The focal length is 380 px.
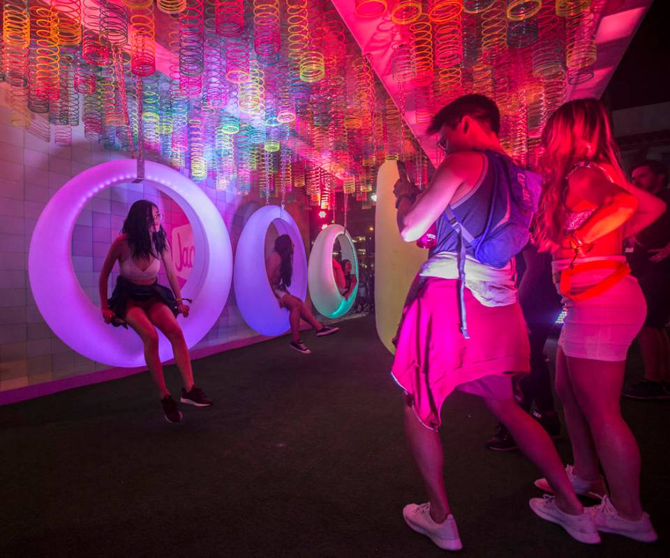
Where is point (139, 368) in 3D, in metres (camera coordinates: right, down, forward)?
(-2.13, 0.98, 4.17)

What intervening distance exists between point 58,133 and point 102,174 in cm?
103

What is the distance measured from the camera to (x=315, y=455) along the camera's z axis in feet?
6.58

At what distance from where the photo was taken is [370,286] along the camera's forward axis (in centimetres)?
1132

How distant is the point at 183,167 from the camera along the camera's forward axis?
4.87 m

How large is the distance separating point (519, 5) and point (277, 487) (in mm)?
2701

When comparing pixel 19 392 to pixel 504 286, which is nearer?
pixel 504 286

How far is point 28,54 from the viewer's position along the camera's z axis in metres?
2.60

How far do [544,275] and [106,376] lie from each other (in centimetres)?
398

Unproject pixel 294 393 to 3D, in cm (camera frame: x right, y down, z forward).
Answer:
(-33, 95, 319)

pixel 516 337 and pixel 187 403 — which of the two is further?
pixel 187 403

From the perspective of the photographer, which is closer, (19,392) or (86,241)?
(19,392)

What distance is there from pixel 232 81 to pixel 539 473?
3153 mm

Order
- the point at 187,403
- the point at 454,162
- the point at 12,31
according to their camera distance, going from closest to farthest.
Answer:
the point at 454,162 < the point at 12,31 < the point at 187,403

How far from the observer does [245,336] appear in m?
6.21

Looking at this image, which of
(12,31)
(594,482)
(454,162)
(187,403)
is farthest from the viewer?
(187,403)

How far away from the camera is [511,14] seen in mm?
2068

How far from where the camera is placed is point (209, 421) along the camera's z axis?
2559mm

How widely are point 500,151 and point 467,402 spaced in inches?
82.8

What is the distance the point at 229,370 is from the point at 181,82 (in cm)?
278

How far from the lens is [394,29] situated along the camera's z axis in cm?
294

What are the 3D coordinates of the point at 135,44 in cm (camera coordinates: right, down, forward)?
(-123, -144, 235)

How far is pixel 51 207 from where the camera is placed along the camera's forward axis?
9.18ft
